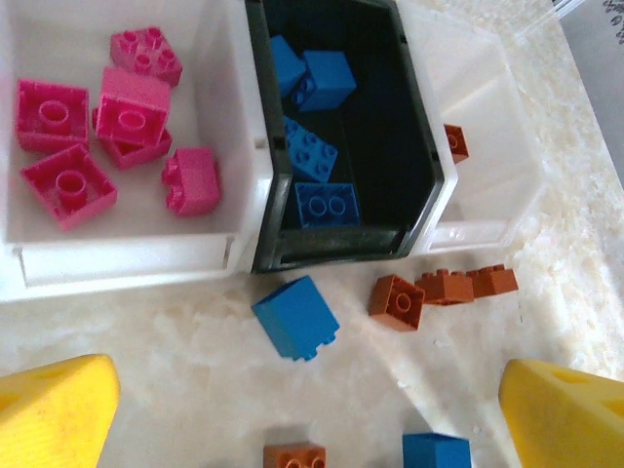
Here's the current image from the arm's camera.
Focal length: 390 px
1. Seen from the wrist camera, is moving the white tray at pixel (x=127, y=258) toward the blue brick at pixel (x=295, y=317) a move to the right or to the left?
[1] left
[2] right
2
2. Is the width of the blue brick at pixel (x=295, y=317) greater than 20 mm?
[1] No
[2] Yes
2
